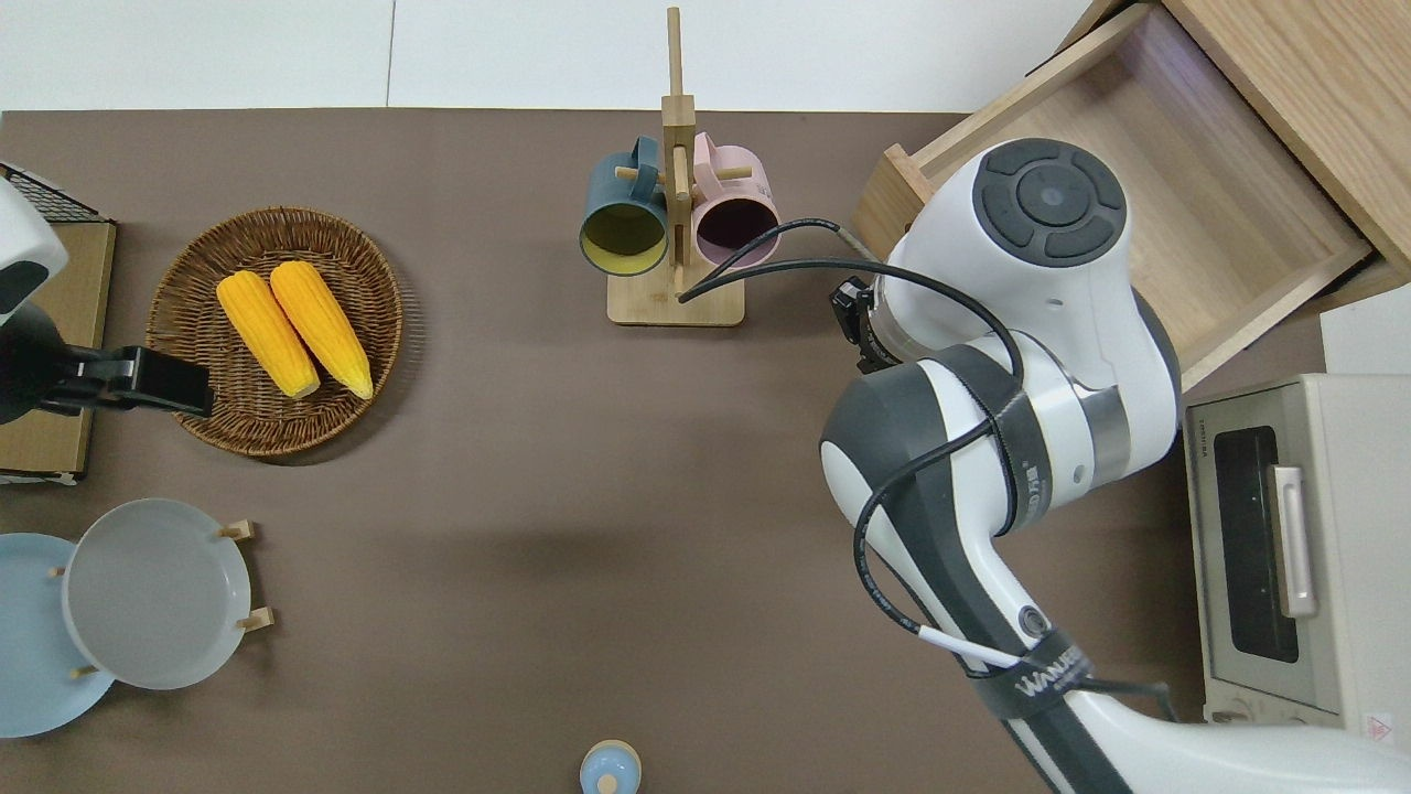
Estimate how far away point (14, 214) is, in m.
0.352
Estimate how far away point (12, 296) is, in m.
0.356
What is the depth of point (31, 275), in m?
0.356
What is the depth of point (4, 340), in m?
0.382
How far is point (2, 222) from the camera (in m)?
0.349
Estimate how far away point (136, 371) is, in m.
0.432
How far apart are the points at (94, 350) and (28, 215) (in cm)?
12.1
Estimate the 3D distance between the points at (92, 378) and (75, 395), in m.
0.019
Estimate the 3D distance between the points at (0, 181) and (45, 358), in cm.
9.4
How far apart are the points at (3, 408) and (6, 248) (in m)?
0.100
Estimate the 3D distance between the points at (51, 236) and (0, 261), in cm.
2.3
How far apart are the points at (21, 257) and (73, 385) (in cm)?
10.6
